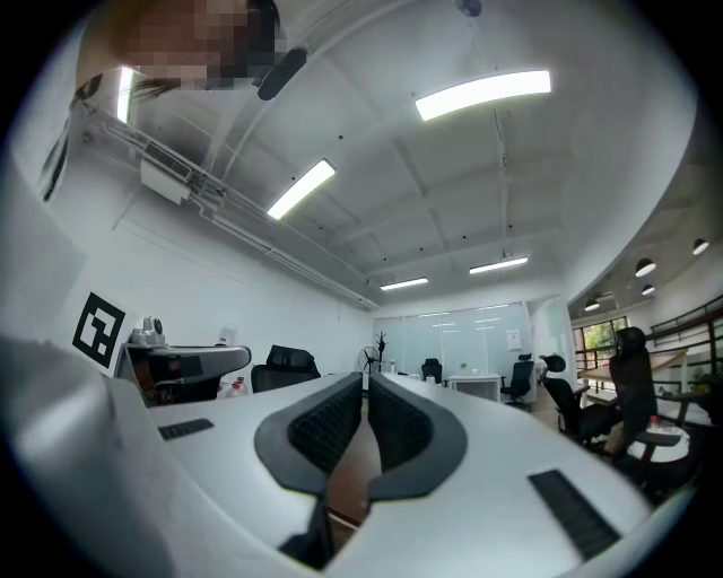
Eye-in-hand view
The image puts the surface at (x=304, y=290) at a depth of 3.9 metres.
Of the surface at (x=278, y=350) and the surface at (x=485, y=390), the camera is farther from the surface at (x=485, y=390).
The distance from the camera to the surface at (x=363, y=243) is 4.1 metres.
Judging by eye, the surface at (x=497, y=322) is 3.4 metres from the camera.
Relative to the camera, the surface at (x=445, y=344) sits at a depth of 4.0 metres.
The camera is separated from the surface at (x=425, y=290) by 4.9 metres.
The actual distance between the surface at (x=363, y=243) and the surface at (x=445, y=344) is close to 3.3 metres.
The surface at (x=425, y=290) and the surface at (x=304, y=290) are 3.4 metres apart.
